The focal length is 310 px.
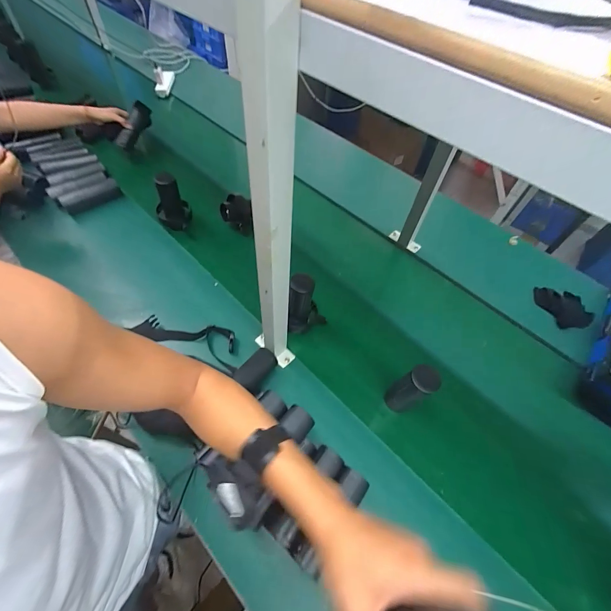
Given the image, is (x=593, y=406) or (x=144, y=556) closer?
(x=144, y=556)

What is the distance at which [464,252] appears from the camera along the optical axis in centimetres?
96.7

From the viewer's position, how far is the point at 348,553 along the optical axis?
0.837 feet

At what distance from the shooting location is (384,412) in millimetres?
681

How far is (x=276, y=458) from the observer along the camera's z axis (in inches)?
12.46

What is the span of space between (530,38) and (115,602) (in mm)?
733

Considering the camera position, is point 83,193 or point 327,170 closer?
point 83,193

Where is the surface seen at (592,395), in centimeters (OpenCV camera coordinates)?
(65.5, 20.6, 70.1)

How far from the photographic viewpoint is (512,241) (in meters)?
1.008

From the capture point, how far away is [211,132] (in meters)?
1.346

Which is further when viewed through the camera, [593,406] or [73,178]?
[73,178]

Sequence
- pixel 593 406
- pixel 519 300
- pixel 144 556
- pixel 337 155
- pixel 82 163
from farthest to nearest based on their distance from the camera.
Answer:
pixel 337 155 > pixel 82 163 > pixel 519 300 > pixel 593 406 > pixel 144 556

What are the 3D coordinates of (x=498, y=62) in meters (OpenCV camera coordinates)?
(0.114, -0.143, 0.181)

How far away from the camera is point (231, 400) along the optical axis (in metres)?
0.355

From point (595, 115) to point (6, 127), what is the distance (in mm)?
1327

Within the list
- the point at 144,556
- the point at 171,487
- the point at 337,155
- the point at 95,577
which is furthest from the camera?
the point at 337,155

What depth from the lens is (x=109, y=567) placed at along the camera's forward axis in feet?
1.184

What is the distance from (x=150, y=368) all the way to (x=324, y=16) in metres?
0.337

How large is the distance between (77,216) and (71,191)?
0.284 ft

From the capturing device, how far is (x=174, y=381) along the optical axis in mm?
332

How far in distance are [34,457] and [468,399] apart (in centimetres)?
75.9

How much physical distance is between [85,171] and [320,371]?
98.0 cm

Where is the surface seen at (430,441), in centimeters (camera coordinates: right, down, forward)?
(28.0, 30.4, 68.6)
